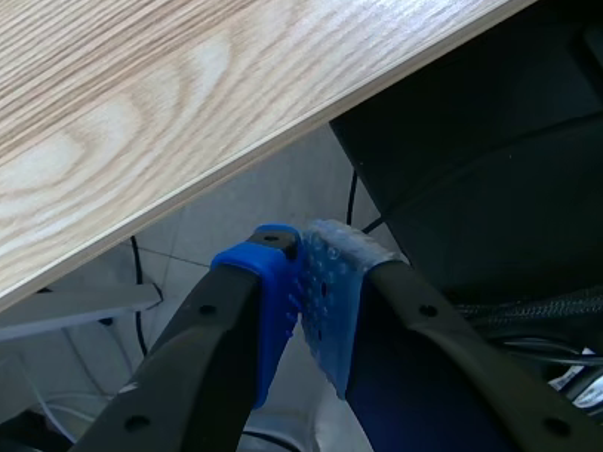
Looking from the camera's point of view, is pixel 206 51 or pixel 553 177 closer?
pixel 206 51

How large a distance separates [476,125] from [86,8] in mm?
267

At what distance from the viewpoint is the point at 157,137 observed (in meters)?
0.171

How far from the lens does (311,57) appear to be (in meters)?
0.166

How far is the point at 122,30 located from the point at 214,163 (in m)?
0.051

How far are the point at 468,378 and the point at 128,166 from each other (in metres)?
0.127

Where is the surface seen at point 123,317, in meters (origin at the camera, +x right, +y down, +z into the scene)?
(-0.279, 0.144, 0.895)

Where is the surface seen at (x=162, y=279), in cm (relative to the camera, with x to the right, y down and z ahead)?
(-20.7, 7.9, 85.5)

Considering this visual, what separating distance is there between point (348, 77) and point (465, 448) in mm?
114

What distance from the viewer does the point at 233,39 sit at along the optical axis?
0.169 metres

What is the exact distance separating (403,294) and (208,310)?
0.031 meters

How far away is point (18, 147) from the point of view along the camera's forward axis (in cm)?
17.5

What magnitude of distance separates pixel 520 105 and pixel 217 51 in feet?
0.853

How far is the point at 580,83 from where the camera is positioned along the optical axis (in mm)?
369

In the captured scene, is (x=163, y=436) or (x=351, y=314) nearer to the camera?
(x=163, y=436)

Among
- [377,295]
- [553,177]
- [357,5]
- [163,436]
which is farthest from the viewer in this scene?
[553,177]

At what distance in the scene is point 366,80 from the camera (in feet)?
0.539

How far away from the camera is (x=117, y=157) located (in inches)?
6.76

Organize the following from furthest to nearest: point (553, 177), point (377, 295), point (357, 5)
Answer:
point (553, 177)
point (357, 5)
point (377, 295)

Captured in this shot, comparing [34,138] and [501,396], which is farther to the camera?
[34,138]

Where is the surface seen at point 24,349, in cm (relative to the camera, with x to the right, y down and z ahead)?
(-45.0, 20.1, 91.3)

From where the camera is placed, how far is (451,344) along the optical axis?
3.18 inches

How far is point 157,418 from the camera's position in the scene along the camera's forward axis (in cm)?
6.6
